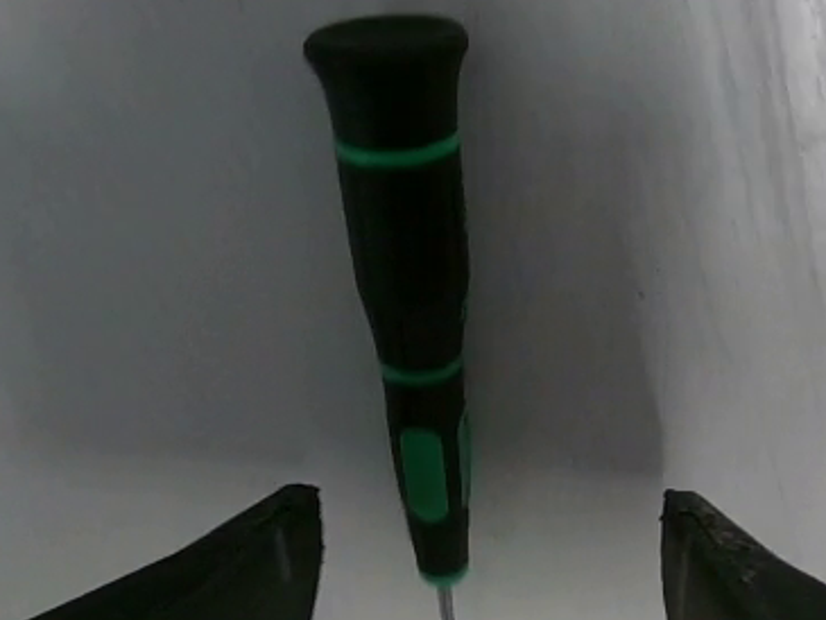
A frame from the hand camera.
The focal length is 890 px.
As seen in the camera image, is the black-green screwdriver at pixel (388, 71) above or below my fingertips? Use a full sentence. The black-green screwdriver at pixel (388, 71) appears above the fingertips in the camera image.
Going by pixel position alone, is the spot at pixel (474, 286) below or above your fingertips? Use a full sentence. In the photo, the spot at pixel (474, 286) is above the fingertips.
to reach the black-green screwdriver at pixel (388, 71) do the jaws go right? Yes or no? no
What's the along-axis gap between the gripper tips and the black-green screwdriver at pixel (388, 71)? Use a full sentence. Along the tool axis, the black-green screwdriver at pixel (388, 71) sits beyond the tool tip by 15mm.
